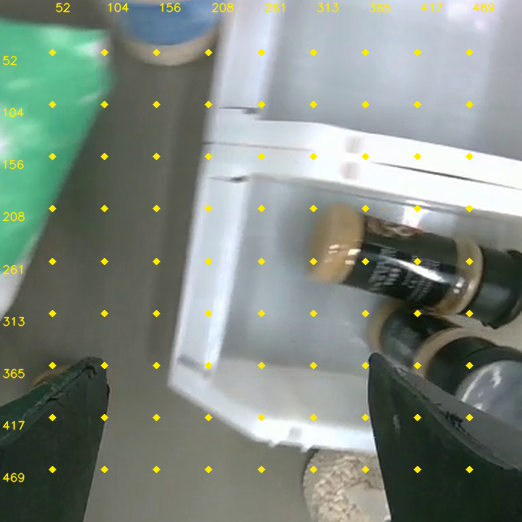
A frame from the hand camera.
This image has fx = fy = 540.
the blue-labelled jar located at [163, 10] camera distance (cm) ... 18.5
